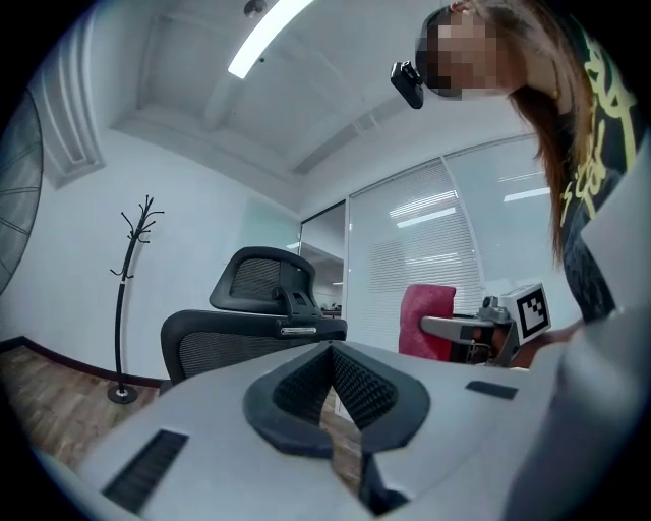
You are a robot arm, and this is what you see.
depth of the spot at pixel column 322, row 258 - 2.0 m
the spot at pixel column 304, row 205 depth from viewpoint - 2.4 m
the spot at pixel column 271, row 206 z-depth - 2.1 m
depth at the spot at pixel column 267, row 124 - 1.8 m
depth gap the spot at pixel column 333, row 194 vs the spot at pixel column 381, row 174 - 0.5 m
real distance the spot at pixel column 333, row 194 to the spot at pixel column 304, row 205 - 0.6 m
